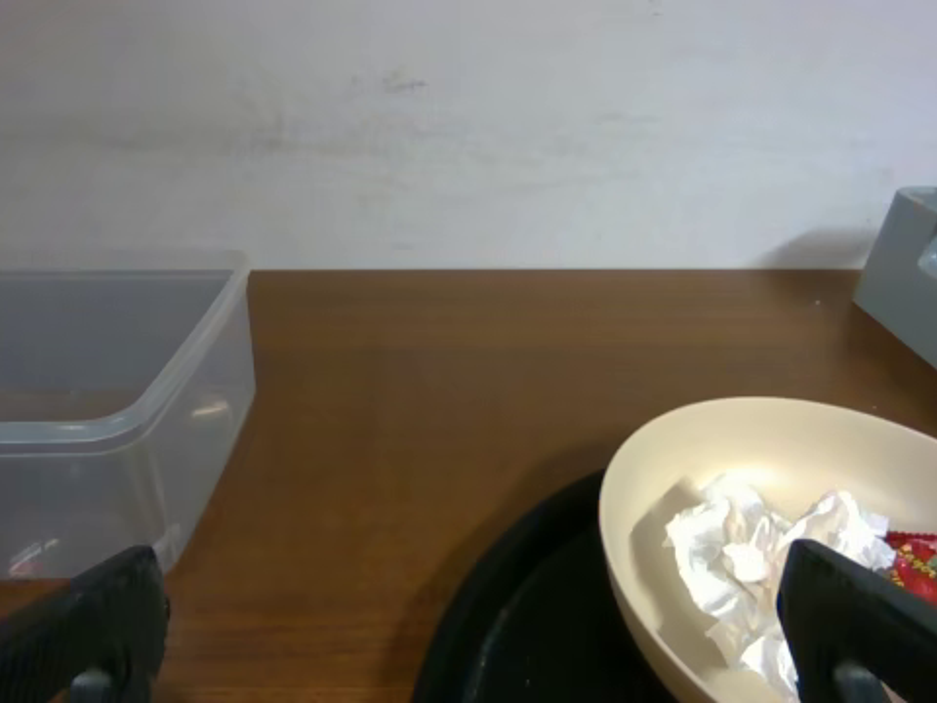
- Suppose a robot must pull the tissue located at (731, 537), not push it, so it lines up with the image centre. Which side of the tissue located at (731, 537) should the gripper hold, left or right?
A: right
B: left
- B
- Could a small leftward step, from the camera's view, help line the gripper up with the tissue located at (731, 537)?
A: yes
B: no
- B
